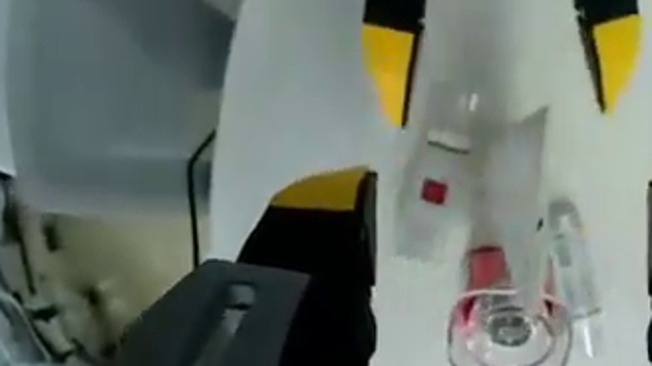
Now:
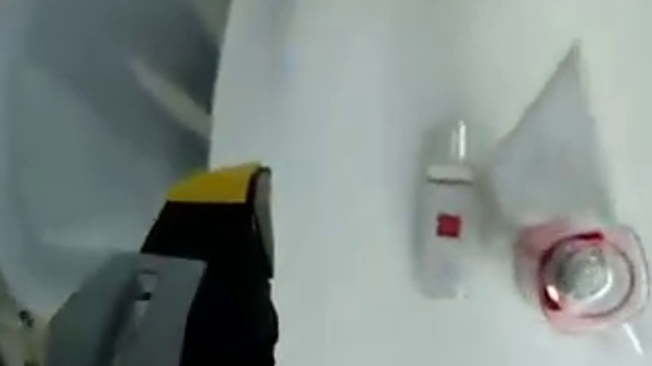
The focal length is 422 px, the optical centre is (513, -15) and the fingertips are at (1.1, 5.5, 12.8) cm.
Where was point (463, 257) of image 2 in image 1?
[444, 224]
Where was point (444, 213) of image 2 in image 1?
[431, 180]
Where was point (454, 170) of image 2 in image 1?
[452, 137]
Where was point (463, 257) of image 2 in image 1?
[444, 224]
